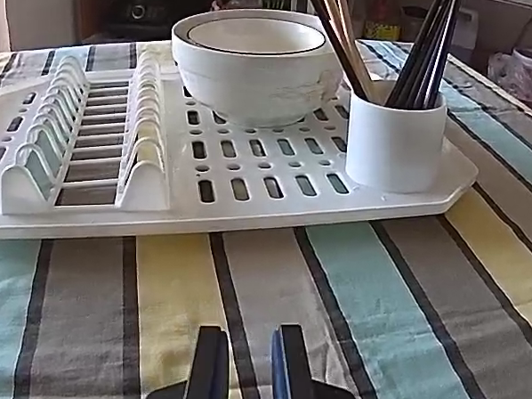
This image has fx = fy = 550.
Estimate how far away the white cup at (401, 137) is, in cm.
37.6
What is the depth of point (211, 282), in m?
0.297
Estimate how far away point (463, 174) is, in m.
0.382
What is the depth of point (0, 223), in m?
0.312
